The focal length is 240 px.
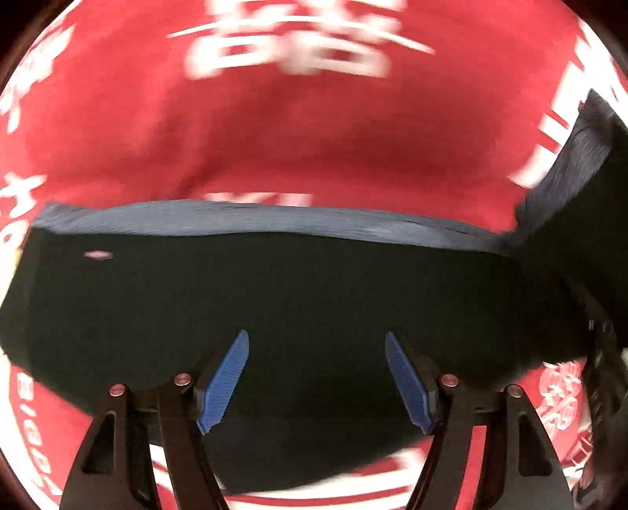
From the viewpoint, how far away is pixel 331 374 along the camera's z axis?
15.1 centimetres

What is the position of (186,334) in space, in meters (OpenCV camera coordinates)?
(-0.094, 0.048, 0.153)

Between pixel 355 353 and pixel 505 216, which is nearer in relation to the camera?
pixel 355 353

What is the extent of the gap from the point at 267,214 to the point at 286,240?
0.026 meters

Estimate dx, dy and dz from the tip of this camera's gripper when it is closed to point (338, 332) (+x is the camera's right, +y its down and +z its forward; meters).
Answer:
(0.016, 0.009, 0.032)

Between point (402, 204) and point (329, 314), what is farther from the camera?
point (402, 204)

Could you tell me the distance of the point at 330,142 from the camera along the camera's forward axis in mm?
191

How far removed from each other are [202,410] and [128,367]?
0.439ft

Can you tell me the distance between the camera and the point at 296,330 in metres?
0.161

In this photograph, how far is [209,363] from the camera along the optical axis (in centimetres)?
8.3

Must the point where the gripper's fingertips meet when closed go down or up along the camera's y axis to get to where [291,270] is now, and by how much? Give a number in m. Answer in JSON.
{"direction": "up", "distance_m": 0.033}

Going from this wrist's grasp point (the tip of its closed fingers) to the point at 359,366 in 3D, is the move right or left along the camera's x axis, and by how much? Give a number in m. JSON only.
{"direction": "right", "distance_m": 0.030}

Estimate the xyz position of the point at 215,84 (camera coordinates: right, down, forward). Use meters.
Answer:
(-0.074, -0.136, 0.128)

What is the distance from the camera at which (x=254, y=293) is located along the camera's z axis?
0.168 meters

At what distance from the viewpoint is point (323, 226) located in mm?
187

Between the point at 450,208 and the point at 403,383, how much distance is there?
23.6 centimetres

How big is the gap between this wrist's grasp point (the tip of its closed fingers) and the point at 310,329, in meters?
0.032

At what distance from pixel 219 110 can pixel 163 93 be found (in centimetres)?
5.2

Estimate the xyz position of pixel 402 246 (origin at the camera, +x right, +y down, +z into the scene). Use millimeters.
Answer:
(73, -19, 194)

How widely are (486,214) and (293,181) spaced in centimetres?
24.9

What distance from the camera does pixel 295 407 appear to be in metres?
0.140

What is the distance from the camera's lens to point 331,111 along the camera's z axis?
16.1cm

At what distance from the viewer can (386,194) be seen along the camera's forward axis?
23.8 cm

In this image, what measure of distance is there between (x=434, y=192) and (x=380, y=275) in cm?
13.7

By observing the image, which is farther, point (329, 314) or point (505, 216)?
point (505, 216)
